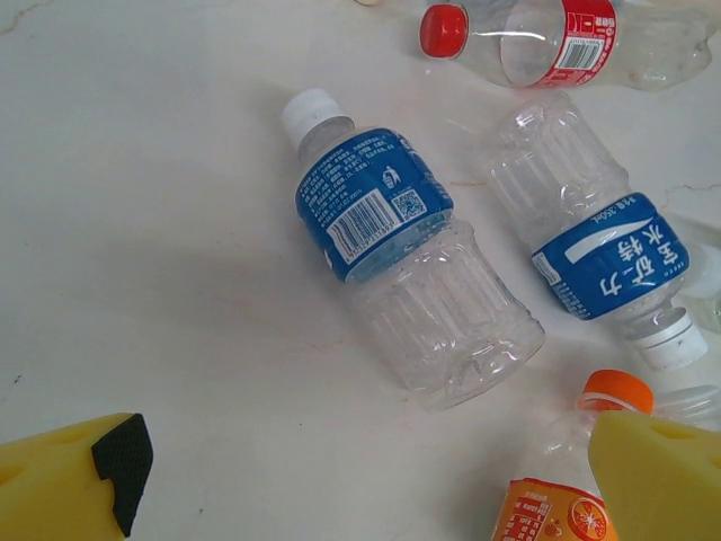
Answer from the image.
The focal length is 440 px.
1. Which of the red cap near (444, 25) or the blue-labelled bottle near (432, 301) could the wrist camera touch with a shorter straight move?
the blue-labelled bottle
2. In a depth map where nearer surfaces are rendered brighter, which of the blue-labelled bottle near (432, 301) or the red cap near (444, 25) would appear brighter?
the blue-labelled bottle
